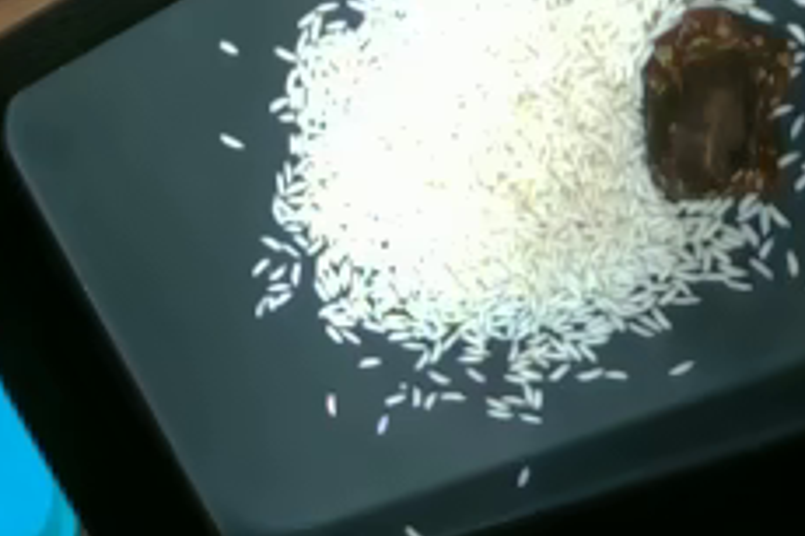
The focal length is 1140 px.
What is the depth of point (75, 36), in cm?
30.0
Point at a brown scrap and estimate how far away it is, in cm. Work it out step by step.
Position in the image: (719, 68)
Edges: (719, 12), (719, 194)
Size in the image = 194 - 12 = 182 px
Actual size ≈ 4.1 cm
Distance from the camera = focal length * actual size / size in the image = 1140 * 4.1 / 182 = 25.7 cm
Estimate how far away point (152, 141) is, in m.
0.307
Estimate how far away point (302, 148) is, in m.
0.295
